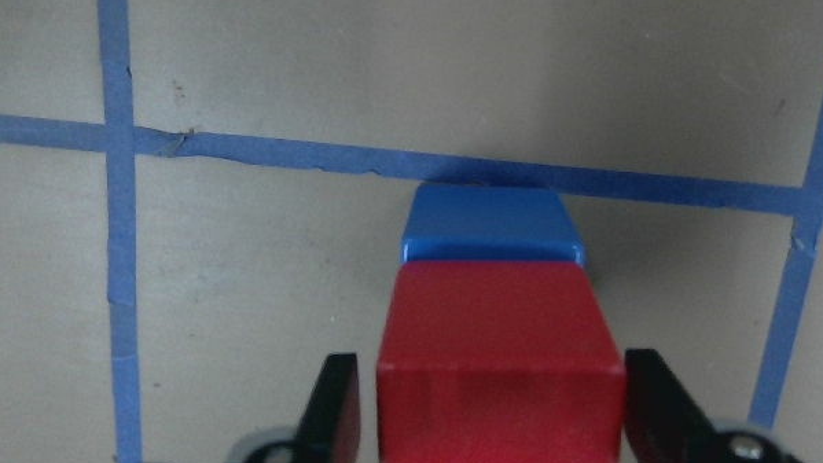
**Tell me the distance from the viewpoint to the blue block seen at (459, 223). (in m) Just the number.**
0.18

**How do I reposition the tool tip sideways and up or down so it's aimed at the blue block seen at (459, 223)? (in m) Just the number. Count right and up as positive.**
-0.01, 0.04

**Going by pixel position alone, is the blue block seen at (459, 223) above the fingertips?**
Yes

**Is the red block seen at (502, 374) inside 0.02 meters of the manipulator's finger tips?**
No

